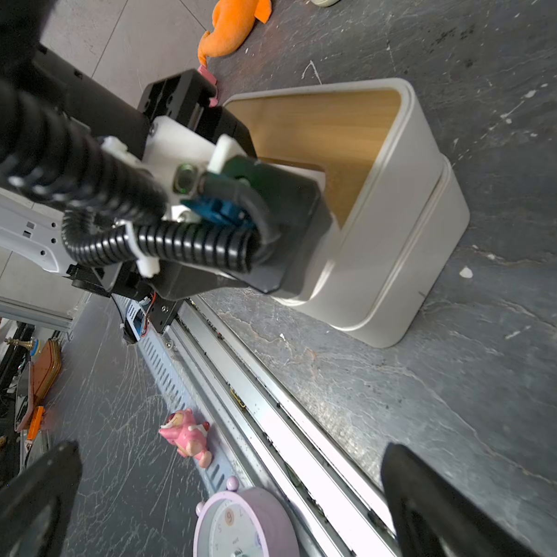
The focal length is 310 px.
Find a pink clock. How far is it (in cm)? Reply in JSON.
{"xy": [243, 527], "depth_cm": 24.3}
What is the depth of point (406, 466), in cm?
8.8
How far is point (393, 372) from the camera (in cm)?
22.9
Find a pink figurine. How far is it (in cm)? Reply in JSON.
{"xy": [184, 434], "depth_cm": 31.4}
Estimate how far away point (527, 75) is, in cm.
22.8
